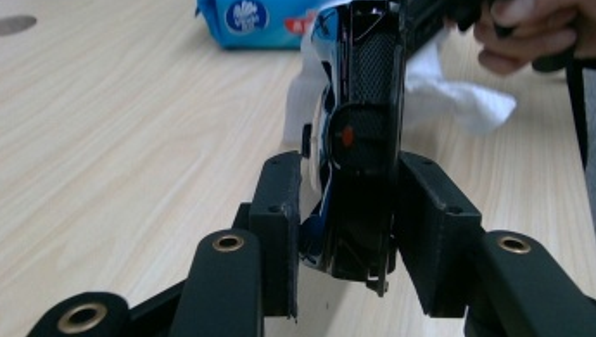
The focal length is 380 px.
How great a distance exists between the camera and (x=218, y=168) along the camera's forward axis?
23.4cm

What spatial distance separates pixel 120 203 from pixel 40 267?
4.7 cm

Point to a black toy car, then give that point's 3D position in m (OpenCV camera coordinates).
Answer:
(361,135), at (0.014, -0.007, 0.084)

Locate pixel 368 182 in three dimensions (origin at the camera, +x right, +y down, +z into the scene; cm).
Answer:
(1.6, 0.3, 8.4)

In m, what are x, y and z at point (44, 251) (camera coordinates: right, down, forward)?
(-0.129, 0.042, 0.197)

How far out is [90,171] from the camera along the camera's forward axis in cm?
23.6

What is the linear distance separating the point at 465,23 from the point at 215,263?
207 millimetres

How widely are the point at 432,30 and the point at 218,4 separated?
19.6 cm

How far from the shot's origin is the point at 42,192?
22.5 cm

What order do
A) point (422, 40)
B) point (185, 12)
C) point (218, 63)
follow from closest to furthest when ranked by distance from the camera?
point (422, 40) → point (218, 63) → point (185, 12)

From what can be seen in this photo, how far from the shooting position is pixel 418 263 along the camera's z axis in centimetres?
7.9

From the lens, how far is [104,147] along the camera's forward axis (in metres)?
0.251

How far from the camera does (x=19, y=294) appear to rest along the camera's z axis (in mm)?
181

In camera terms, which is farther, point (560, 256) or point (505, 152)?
point (505, 152)

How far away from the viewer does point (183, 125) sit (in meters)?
0.265

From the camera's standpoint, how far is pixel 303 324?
16.6 centimetres

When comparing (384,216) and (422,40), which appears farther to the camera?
(422,40)

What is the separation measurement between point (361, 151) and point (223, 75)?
247mm
